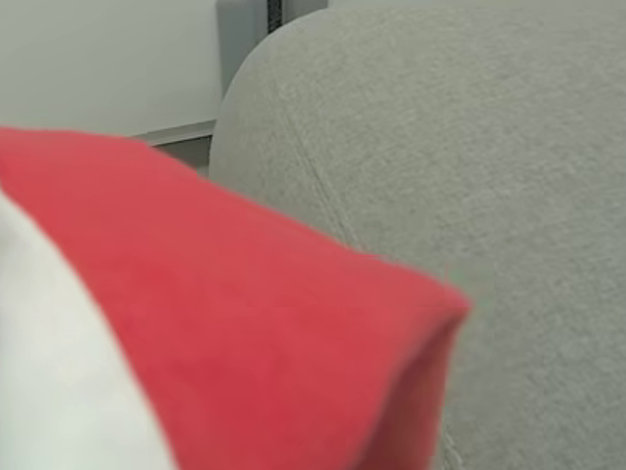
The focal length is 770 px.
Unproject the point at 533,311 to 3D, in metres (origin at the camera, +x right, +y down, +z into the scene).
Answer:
(0.077, 0.027, 0.301)

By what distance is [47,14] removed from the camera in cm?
72.5

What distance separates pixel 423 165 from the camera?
36.8 cm

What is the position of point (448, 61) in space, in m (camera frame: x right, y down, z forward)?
(0.071, -0.094, 0.427)

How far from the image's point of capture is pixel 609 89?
1.284ft

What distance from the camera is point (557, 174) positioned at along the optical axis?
350 millimetres

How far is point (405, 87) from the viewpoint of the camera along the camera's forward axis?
1.362ft

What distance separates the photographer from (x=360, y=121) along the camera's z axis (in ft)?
1.322

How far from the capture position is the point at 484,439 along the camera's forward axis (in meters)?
0.275

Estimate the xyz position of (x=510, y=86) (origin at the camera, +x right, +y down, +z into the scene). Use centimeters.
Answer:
(9.6, -7.5, 40.1)

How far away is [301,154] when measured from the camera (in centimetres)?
40.8

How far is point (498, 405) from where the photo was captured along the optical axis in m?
0.281
